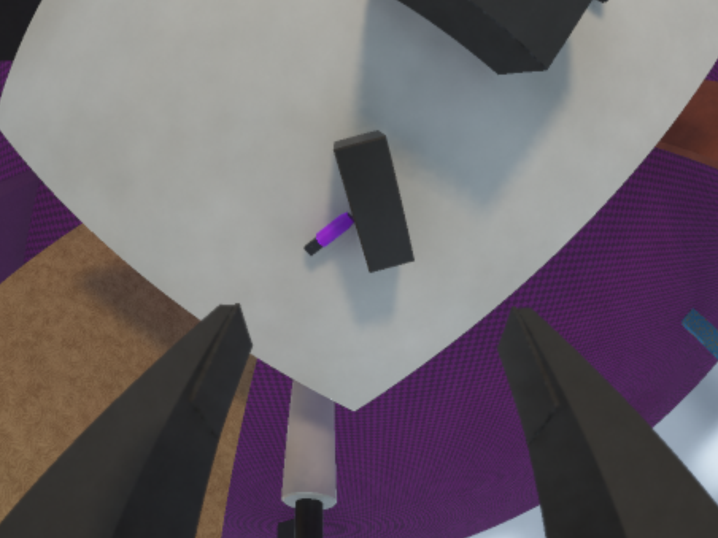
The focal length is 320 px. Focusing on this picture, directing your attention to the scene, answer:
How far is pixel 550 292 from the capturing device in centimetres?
118.0

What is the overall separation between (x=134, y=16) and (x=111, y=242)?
0.182 m

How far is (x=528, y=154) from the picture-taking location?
8.17 inches

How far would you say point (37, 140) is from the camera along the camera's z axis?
167 mm

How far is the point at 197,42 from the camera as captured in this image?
0.515 feet

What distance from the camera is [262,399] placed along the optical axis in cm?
137.3

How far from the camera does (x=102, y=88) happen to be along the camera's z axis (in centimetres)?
16.0

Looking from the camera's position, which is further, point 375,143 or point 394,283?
point 394,283

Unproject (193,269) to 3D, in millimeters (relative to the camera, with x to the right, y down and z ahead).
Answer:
(-134, 1, 237)

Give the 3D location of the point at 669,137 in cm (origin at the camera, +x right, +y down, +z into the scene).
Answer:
(112.8, -46.6, 71.1)

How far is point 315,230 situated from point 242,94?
0.108m

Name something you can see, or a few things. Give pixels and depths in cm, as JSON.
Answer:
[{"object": "plug", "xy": [329, 234], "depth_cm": 21.7}, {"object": "block", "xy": [374, 199], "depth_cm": 17.8}]

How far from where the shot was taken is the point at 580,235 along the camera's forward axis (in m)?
1.058

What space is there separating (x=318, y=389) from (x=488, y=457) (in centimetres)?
216.9

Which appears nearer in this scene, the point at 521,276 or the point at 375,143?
the point at 375,143

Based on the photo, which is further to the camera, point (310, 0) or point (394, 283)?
point (394, 283)

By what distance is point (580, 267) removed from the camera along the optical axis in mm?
1131

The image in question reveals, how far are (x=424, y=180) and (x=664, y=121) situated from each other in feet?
0.867
